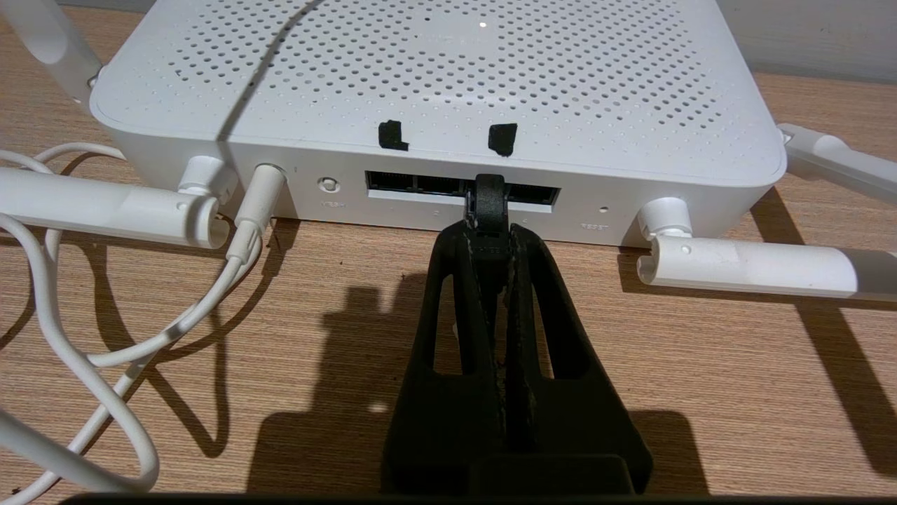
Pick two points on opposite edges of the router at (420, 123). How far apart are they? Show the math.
Actual span ≈ 21.4 cm
Edge pixels: (101, 123), (774, 123)
Span in pixels = 774 - 101 = 673 px
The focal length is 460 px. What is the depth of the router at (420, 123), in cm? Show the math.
Distance from the camera = focal length × actual span / span in pixels = 460 × 21.4 / 673 = 14.6 cm
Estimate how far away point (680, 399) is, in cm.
14.3
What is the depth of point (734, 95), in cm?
15.4
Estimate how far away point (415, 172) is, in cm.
14.0
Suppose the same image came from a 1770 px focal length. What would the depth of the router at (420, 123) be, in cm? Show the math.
Distance from the camera = focal length × actual span / span in pixels = 1770 × 21.4 / 673 = 56.3 cm
